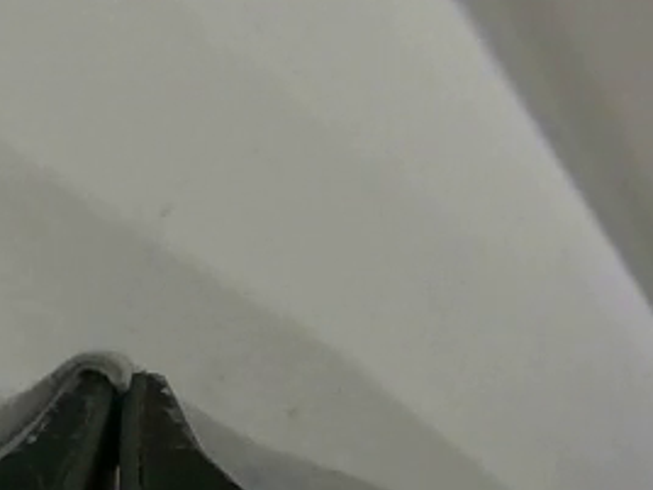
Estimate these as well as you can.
What's the range from the camera to the spot at (347, 40)?
Answer:
Around 14.3 in.
I want to know how far the spot at (179, 162) is from the spot at (551, 235).
Answer:
Around 10.4 in.
For the log: distance between the spot at (590, 69) and the spot at (469, 145)?
Answer:
Around 3.6 in.
Which is further off, the spot at (551, 235) or the spot at (179, 162)?
Answer:
The spot at (551, 235).
Give me the range from the camera to the spot at (590, 69).
Answer:
Around 19.2 in.
